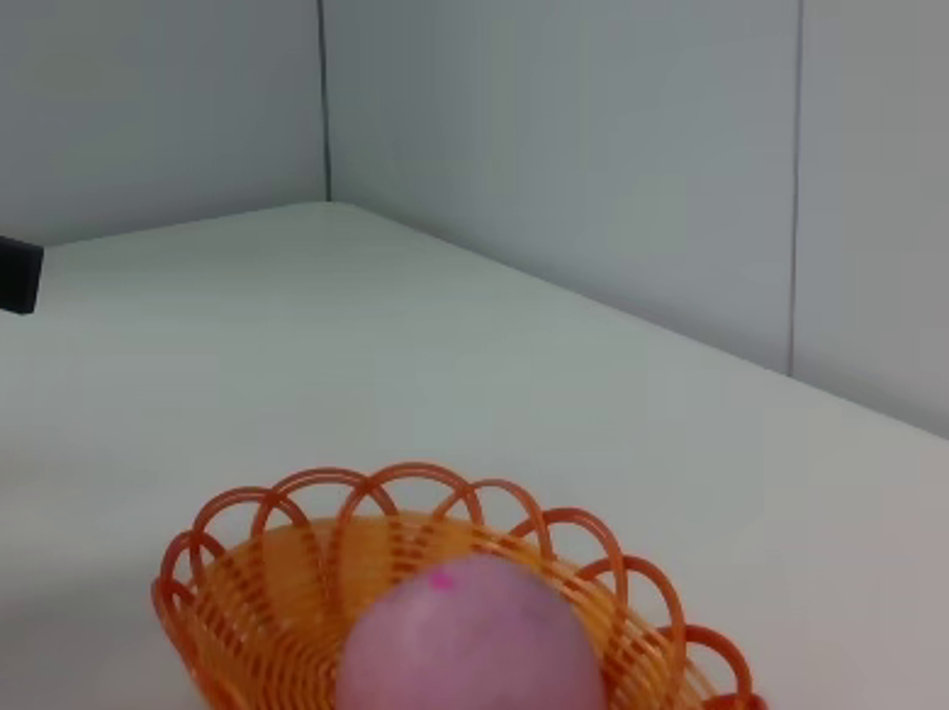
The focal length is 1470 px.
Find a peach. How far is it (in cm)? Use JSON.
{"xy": [473, 643], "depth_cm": 34.3}
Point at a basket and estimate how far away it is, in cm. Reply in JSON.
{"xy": [251, 550], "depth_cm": 43.6}
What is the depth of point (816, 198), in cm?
61.2
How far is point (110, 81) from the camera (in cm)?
89.7
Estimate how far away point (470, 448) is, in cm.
57.6
